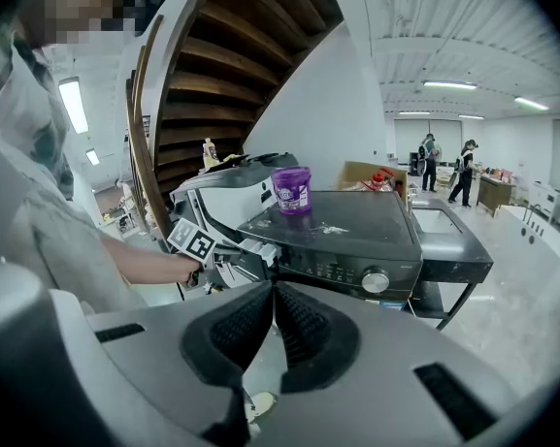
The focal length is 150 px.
Is the point at (218, 271) less than 20 inches away from where the picture was taken? Return a boolean.
Answer: False
Not the pixel distance, the real one: how far is the point at (266, 85) from the point at (218, 271)? Round it. Tell me briefly.
Answer: Best guess: 81 inches.
Depth of the point at (306, 211) from the viewer? Round it. Tell me briefly.
Answer: Its depth is about 24 inches.
At what distance from the camera does the point at (195, 233) appear? Round it. Tell me briefly.
Answer: The depth is 11 inches.
Estimate the camera's range to the point at (380, 136). Round it. Tell me briefly.
Answer: Maybe 60 inches.
Find the real distance, not the image one, between the point at (355, 135) and the point at (195, 233). Round it. Tell me briefly.
Answer: Estimated: 69 inches.
